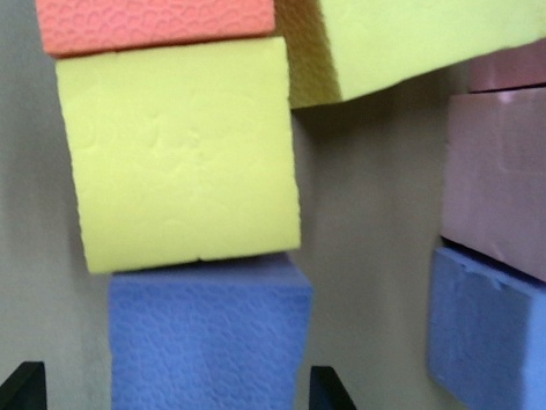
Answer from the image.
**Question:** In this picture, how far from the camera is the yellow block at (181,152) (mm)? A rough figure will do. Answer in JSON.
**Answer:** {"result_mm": 121}

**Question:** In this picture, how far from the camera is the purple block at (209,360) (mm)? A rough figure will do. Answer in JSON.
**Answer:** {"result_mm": 123}

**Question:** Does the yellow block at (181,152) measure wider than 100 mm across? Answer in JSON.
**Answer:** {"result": false}

